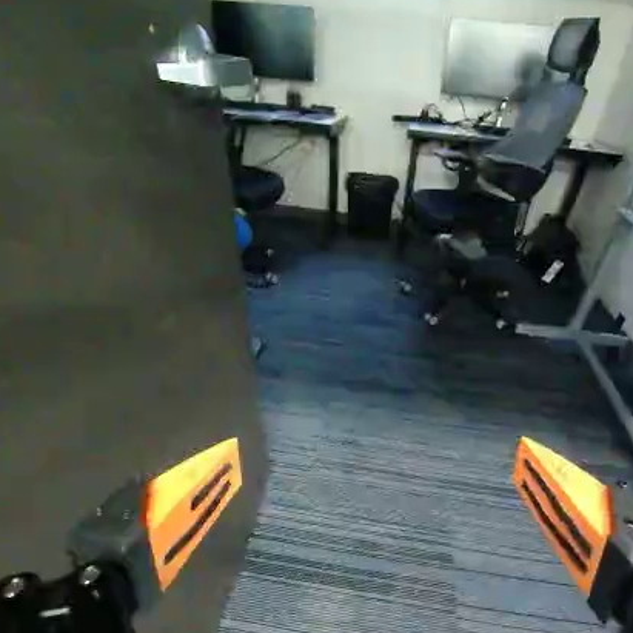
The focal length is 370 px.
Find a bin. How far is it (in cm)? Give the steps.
Location: (371, 204)
Edge pixels: (347, 206), (391, 206)
Size in pixels = 391 − 347 = 44 px
Actual size ≈ 32.3 cm
Distance from the camera = focal length × actual size / size in pixels = 370 × 32.3 / 44 = 271.6 cm
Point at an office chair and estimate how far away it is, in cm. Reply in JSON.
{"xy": [525, 134], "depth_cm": 161.7}
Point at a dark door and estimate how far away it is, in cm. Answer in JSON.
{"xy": [34, 288], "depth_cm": 27.8}
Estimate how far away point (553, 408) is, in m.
1.457
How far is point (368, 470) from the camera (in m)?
1.172
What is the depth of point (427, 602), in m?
0.890
